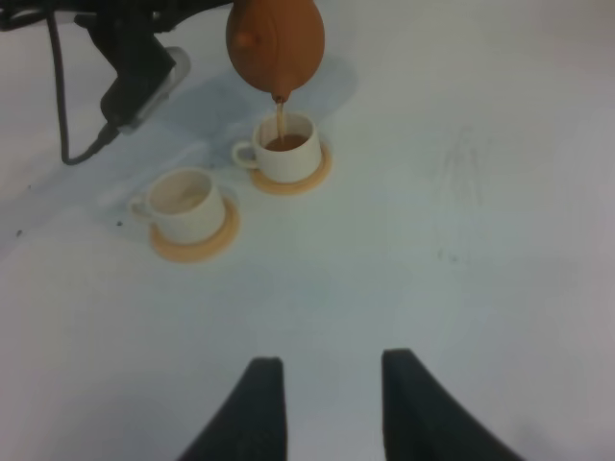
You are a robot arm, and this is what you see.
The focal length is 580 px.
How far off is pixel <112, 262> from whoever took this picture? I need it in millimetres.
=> 463
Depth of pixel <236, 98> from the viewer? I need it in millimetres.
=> 584
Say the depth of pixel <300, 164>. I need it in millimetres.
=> 477
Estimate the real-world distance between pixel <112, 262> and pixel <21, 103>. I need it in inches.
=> 10.9
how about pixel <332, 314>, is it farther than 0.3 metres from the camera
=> yes
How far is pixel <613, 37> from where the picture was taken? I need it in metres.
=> 0.565
